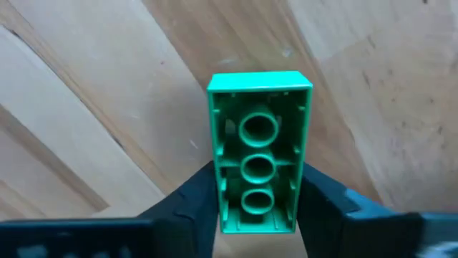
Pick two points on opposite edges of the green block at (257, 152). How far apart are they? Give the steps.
True size ≈ 3.1 cm
Opposite edges: (212, 153), (305, 152)
Size in the image = √((305 - 212)² + (153 - 152)²) = 93 px
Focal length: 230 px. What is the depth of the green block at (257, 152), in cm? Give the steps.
Distance = focal length × true size / size in the image = 230 × 3.1 / 93 = 7.7 cm
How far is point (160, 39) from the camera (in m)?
0.083
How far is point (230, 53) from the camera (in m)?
0.084
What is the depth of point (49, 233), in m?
0.036
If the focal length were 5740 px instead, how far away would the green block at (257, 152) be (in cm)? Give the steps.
Distance = focal length × true size / size in the image = 5740 × 3.1 / 93 = 191.3 cm
